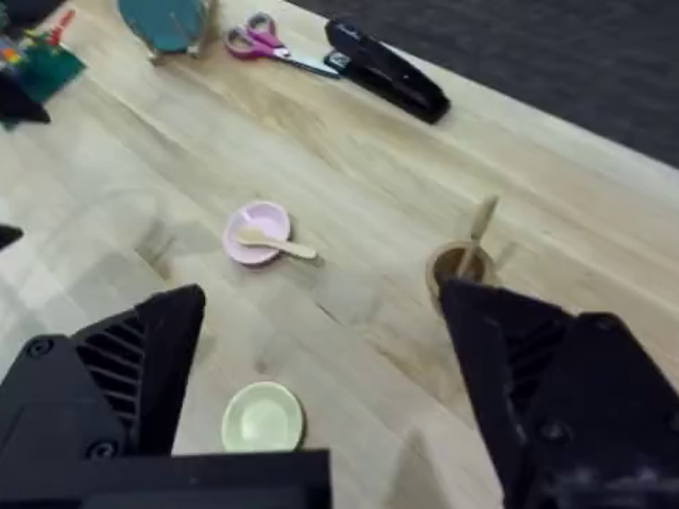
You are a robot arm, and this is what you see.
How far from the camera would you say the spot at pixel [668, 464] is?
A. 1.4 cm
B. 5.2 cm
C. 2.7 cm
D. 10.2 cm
D
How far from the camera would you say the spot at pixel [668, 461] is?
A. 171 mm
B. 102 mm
B
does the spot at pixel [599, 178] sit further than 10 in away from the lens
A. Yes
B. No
A
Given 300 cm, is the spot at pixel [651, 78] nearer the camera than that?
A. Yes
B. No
A
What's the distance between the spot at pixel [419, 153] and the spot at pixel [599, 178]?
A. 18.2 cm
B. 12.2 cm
A
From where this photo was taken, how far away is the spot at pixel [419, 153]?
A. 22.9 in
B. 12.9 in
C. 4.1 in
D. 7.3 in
A
